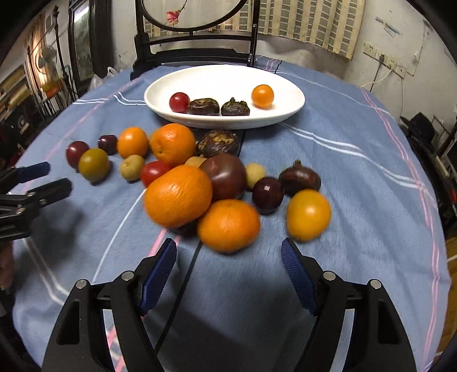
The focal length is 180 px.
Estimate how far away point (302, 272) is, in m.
0.080
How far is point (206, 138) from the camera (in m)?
0.170
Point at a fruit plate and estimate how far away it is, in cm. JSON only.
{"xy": [221, 83], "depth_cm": 30.0}
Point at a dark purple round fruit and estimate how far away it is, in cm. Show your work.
Position in the image: (267, 190)
Endpoints: (262, 178), (273, 211)
Size in pixels = √((273 − 262)² + (211 − 178)²) = 35 px
Actual size ≈ 2.8 cm
Depth = focal length × actual size / size in pixels = 180 × 2.8 / 35 = 14.4 cm
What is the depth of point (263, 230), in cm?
13.9
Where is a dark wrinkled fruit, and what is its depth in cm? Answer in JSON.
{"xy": [232, 107], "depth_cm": 20.1}
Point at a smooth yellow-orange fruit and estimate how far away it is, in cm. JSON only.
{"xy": [308, 209], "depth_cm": 11.8}
